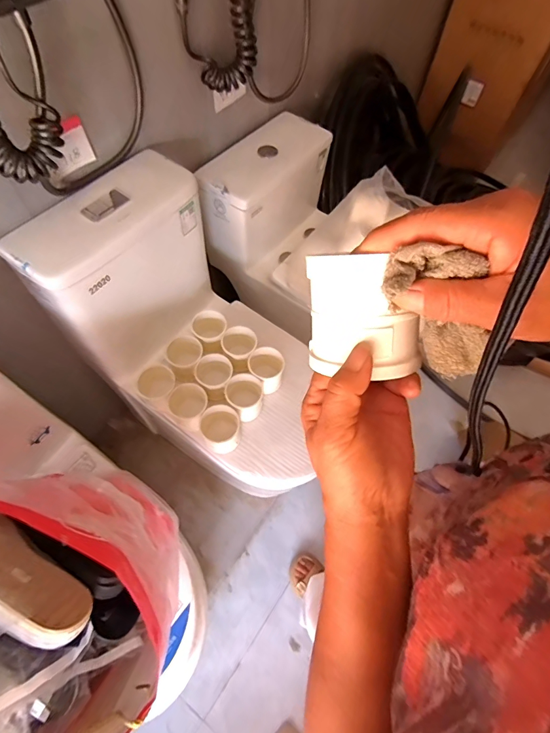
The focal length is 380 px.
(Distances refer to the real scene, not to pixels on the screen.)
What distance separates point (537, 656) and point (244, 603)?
3.933 feet

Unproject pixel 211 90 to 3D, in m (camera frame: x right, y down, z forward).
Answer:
(-0.154, -0.667, 0.913)

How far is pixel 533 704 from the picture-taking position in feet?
0.524

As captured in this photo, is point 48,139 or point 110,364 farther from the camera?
point 110,364

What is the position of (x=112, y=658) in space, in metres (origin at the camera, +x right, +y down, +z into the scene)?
(-0.215, 0.387, 0.501)

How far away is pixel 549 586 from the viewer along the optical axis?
187 millimetres

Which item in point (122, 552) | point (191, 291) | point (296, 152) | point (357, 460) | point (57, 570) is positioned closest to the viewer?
point (357, 460)

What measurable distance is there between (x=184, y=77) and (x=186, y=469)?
1.061 meters

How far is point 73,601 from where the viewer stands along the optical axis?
442 mm

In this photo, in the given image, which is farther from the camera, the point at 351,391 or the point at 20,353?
the point at 20,353

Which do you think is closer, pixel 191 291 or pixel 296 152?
pixel 191 291

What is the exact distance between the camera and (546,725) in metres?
0.152

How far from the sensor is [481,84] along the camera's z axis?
205.7 cm

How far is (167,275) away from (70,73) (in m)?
0.419

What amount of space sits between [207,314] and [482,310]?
780 mm

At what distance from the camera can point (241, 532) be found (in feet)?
4.092

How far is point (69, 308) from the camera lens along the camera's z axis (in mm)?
715

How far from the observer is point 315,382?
0.899 feet

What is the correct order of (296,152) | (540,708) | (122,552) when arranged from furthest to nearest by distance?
(296,152) > (122,552) > (540,708)

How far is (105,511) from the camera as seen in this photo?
57.0 cm

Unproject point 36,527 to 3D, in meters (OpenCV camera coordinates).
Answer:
(-0.309, 0.210, 0.491)

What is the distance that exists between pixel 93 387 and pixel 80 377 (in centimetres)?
5.1

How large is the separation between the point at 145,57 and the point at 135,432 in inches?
40.74
